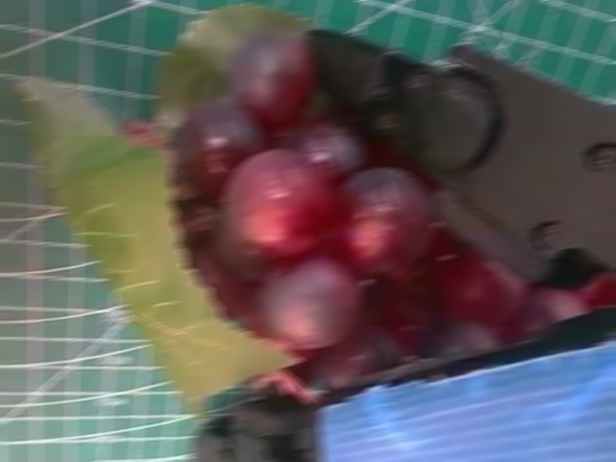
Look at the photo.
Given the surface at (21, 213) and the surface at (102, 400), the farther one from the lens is the surface at (102, 400).
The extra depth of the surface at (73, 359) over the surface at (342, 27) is 0.03 m.
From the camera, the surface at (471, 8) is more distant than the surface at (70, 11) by 0.02 m.
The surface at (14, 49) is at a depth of 0.12 m.
